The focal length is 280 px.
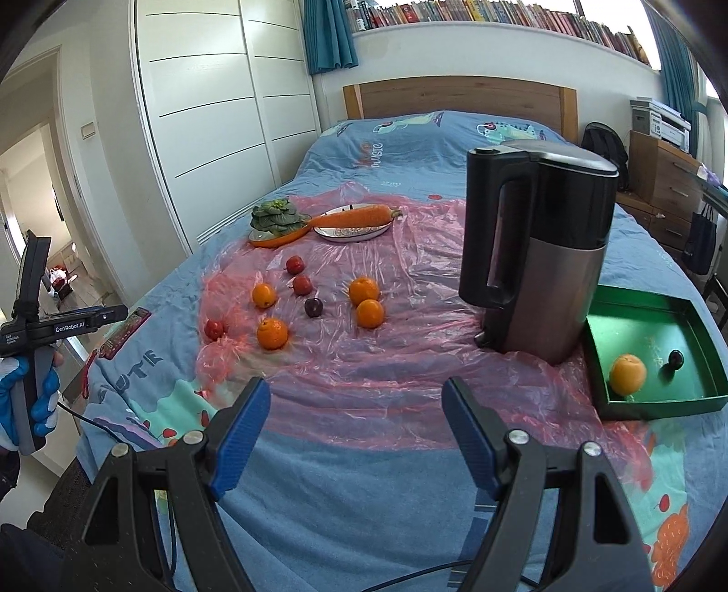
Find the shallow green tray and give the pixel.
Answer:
(655, 407)

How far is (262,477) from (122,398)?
29.3 centimetres

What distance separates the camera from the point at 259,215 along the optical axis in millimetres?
643

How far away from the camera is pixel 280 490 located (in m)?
0.220

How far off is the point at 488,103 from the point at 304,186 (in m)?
1.287

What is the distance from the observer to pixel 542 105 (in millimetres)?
1077

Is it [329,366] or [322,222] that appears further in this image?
[322,222]

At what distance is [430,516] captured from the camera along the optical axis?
0.595 feet

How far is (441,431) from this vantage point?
0.242 metres

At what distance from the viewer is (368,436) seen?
254 mm

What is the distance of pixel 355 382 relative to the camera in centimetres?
30.7

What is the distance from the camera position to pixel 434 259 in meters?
0.458

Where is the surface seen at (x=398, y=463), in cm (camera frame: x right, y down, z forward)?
(4.0, 14.5, 22.6)

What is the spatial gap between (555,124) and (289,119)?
170.3 centimetres

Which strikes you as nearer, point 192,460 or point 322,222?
point 192,460

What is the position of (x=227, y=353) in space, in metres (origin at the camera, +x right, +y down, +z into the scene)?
(-0.187, 0.069, 0.375)

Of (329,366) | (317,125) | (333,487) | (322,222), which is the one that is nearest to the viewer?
(333,487)

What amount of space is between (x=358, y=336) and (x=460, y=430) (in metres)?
0.280
